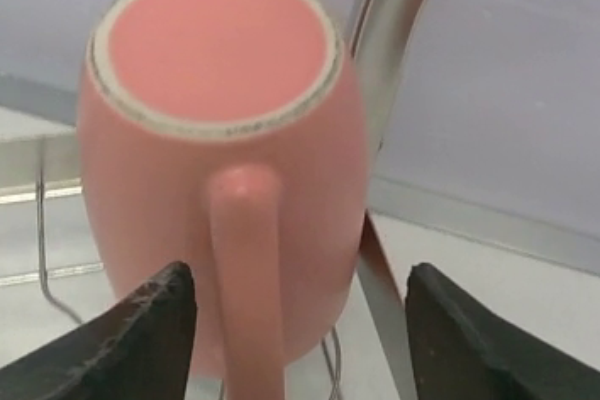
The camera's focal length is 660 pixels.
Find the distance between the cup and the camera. ~5.0 in
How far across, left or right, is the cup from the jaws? 0.7 in left
